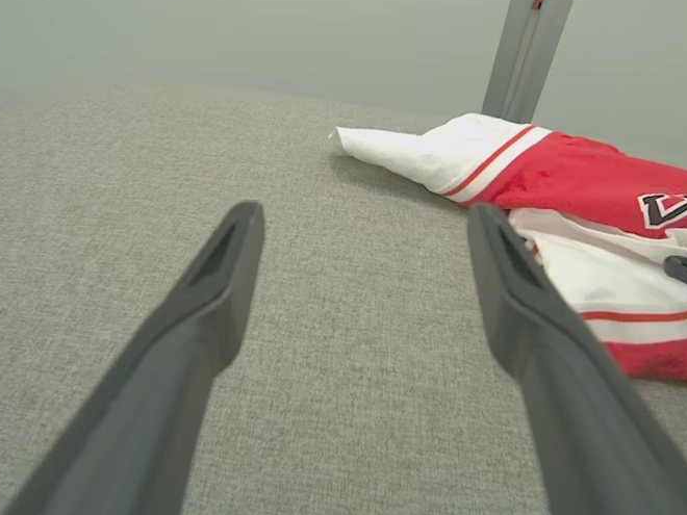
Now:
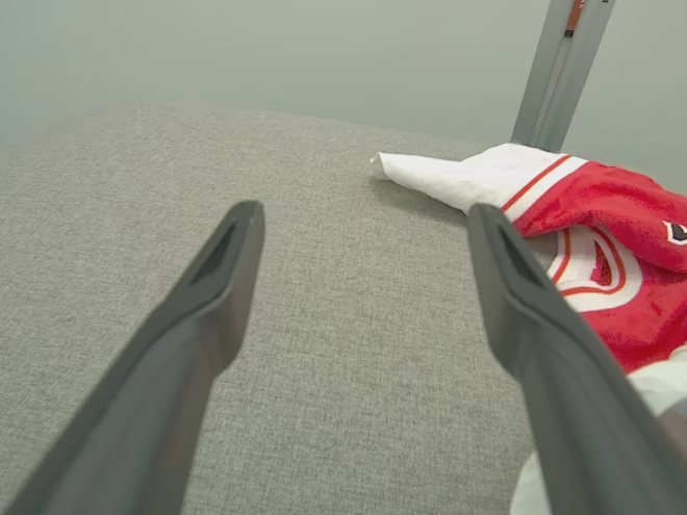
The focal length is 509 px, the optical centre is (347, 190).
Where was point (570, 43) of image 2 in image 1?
[539, 12]
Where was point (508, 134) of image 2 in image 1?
[478, 102]
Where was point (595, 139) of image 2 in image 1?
[565, 111]
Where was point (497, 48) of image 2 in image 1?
[464, 19]
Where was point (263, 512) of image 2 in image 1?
[203, 509]
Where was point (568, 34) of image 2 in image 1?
[537, 4]
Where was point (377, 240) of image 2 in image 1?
[333, 218]
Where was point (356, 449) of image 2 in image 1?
[304, 439]
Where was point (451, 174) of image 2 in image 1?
[412, 148]
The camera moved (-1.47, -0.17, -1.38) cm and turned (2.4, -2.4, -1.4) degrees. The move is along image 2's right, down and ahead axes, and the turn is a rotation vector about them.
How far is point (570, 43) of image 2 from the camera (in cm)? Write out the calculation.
In image 1: (539, 12)
Lens distortion: small
Corrected for the turn = (539, 12) rotated by (-2.4, 2.4, 1.4) degrees = (565, 38)
Disparity in x = 565 - 570 = -5 px, too small to triangulate
Depth by eye ≈ 70.4 cm
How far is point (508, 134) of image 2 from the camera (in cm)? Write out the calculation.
In image 1: (478, 102)
Lens distortion: small
Corrected for the turn = (478, 102) rotated by (-2.4, 2.4, 1.4) degrees = (502, 126)
Disparity in y = 126 - 134 = -8 px, too small to triangulate
Depth by eye ≈ 77.7 cm
